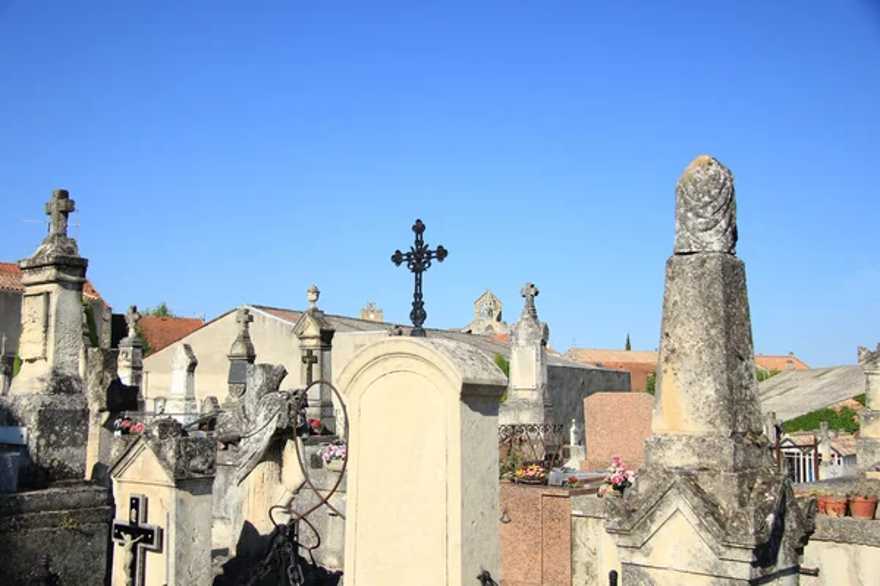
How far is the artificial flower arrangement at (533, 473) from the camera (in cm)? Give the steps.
Endpoints: (514, 474), (547, 475)
Real size ≈ 39.4 cm
Apparent size = √((547 - 514)² + (475 - 474)²) = 33 px
Focal length ≈ 890 px
Distance = focal length × real size / apparent size = 890 × 39.4 / 33 = 1062.6 cm
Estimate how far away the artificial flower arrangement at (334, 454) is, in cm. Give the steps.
Endpoints: (319, 454), (346, 454)
Real size ≈ 35.6 cm
Apparent size = 346 - 319 = 27 px
Distance = focal length × real size / apparent size = 890 × 35.6 / 27 = 1173.5 cm
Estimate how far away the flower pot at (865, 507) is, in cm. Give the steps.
Endpoints: (849, 506), (877, 506)
Real size ≈ 25.2 cm
Apparent size = 877 - 849 = 28 px
Distance = focal length × real size / apparent size = 890 × 25.2 / 28 = 801.0 cm
